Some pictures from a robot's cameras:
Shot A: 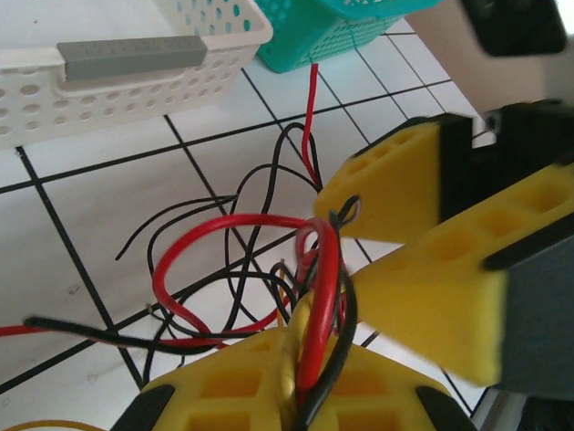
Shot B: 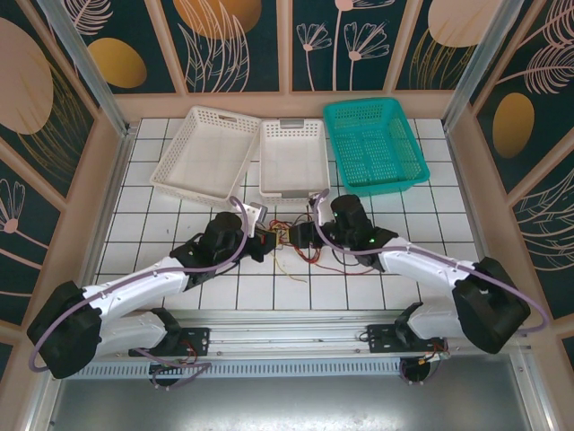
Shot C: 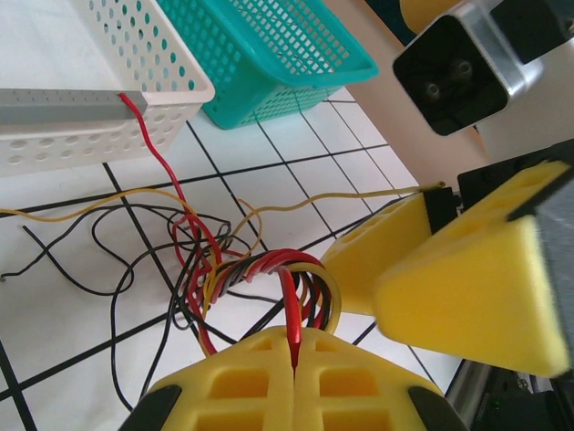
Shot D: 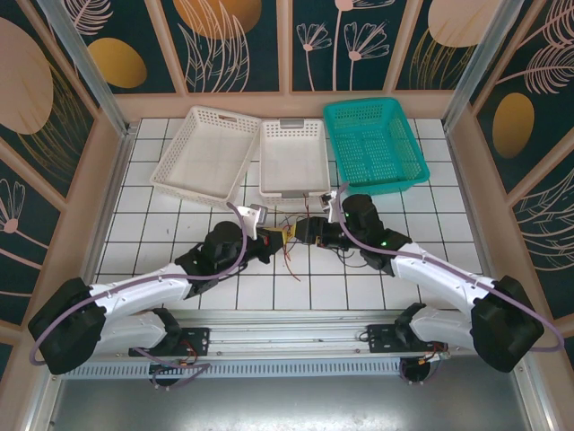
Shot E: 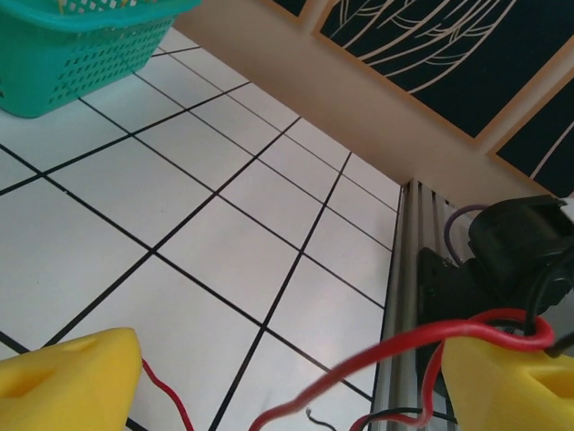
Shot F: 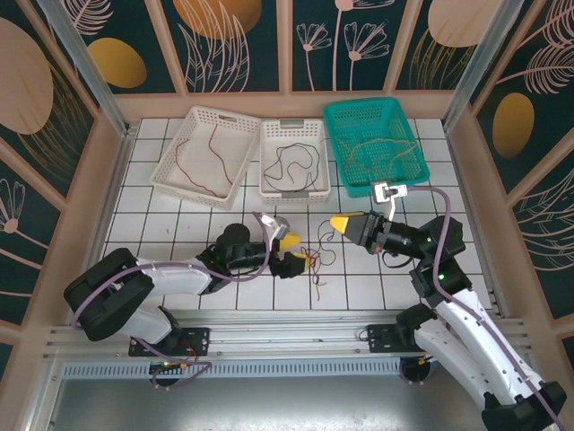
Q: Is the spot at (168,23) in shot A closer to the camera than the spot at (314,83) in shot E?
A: Yes
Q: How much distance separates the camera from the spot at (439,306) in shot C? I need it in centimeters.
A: About 8 centimeters
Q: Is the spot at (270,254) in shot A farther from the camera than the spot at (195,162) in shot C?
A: No
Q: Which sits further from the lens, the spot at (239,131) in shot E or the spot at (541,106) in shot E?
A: The spot at (541,106) in shot E
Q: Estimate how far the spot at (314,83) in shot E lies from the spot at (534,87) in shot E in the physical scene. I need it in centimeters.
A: About 34 centimeters
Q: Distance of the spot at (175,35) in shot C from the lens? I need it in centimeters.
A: About 28 centimeters
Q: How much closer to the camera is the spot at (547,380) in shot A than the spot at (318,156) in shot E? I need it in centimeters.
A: 43 centimeters
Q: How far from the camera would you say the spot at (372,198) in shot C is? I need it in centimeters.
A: About 50 centimeters
